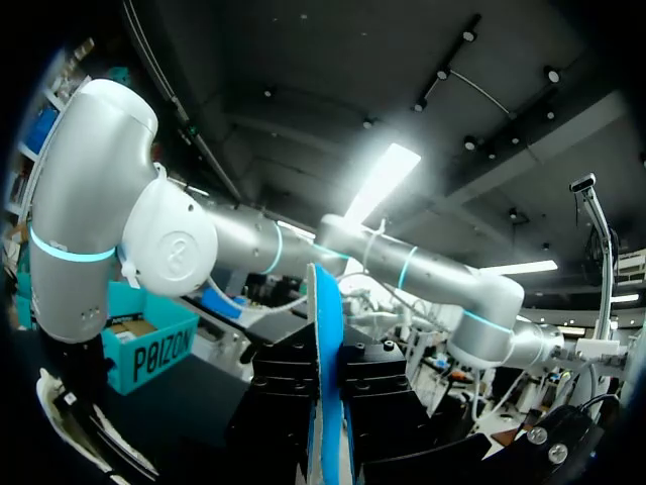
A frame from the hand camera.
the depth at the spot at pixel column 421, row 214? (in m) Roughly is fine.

3.00 m

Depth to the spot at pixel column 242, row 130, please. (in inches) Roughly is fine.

108 in

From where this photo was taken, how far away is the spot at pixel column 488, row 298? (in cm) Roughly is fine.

31 cm

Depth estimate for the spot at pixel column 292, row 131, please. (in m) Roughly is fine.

2.45 m

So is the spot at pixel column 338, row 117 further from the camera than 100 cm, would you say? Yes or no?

yes

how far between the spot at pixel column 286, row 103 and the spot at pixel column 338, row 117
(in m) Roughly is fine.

0.64 m

